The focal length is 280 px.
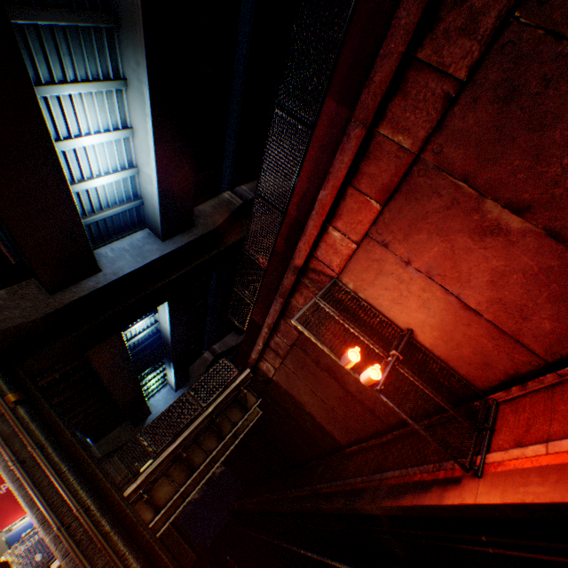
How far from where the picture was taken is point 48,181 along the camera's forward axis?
9.20 metres

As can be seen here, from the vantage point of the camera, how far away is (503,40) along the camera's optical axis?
13.1 ft

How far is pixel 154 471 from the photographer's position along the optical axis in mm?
11742

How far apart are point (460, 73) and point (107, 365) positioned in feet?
73.8

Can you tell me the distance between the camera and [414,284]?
22.3 feet

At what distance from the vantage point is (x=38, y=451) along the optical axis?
9.17 meters

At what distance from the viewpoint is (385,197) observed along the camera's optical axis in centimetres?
610

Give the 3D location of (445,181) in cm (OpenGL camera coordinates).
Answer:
(301, 190, -527)

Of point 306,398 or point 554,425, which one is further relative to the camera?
point 306,398

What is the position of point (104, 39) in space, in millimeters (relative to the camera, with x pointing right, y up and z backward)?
(-5849, 7957, -9242)

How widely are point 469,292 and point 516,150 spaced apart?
2808 mm

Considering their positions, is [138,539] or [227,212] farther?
[227,212]

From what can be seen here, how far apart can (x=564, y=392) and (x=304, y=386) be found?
29.5ft

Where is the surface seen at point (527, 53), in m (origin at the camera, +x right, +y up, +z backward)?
(3.36, 3.17, -3.91)

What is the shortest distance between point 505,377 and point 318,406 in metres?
8.05

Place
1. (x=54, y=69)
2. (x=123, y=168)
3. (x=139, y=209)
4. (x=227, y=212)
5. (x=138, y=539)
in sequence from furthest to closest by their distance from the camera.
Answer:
(x=227, y=212) > (x=139, y=209) > (x=123, y=168) > (x=138, y=539) > (x=54, y=69)

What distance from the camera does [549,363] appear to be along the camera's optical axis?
5805 mm

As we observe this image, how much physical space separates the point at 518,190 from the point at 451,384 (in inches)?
205

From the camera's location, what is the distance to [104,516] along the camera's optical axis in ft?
29.4

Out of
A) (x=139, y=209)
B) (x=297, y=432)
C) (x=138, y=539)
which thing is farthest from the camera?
(x=297, y=432)

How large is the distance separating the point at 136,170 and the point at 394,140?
11727 millimetres

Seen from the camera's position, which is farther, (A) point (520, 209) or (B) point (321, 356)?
(B) point (321, 356)

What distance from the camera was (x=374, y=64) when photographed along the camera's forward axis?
4871 millimetres
